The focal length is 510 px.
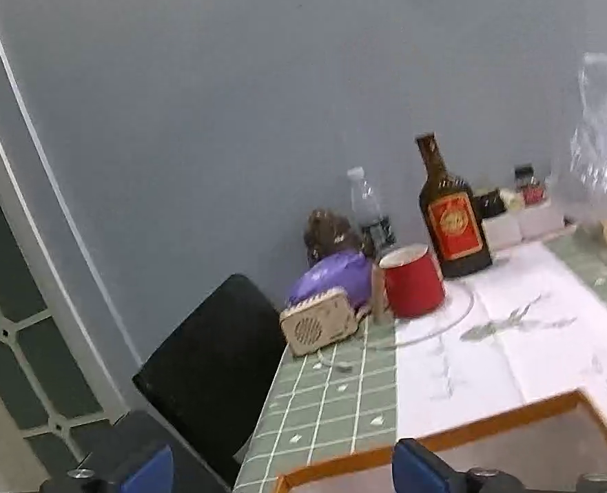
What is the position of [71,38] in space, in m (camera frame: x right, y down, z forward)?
(-0.503, -0.483, 1.006)

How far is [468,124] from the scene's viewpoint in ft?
3.13

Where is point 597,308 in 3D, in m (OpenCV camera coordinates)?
(0.370, 0.065, 0.571)

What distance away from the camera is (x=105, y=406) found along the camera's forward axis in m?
1.25

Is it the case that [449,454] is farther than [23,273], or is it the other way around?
[23,273]

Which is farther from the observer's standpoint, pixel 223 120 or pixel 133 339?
pixel 133 339

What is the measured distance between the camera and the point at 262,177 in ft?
3.38

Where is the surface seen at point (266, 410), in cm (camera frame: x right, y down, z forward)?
(-4.8, 21.4, 65.0)

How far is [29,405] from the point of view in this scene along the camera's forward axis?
4.751ft

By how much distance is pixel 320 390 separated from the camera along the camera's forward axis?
2.139 ft

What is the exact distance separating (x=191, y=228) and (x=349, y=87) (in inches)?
17.17

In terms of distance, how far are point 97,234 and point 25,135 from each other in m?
0.31

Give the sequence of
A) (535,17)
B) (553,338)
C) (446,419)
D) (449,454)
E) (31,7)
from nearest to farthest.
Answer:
(449,454), (446,419), (553,338), (535,17), (31,7)

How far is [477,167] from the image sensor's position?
970 mm

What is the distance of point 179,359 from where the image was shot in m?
0.67

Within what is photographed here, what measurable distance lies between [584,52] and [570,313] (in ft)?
2.00

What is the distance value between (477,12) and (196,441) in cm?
90.0

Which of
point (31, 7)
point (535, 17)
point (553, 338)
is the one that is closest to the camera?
point (553, 338)

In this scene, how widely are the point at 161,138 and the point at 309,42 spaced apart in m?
0.36

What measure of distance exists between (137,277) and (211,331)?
0.43 m

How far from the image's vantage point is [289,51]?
96.3 centimetres

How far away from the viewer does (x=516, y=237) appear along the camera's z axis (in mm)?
901
